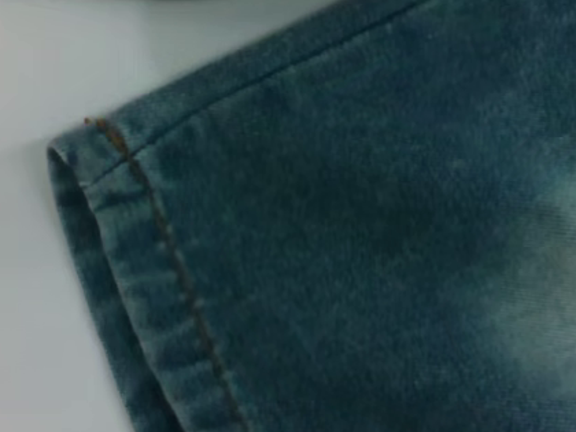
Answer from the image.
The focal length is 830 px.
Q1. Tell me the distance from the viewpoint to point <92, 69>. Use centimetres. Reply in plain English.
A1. The distance from the camera to point <92, 69> is 24.2 cm.

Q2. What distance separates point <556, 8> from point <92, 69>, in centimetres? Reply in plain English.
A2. The distance separating point <556, 8> and point <92, 69> is roughly 13.8 cm.

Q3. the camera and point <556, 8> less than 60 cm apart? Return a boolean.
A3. true

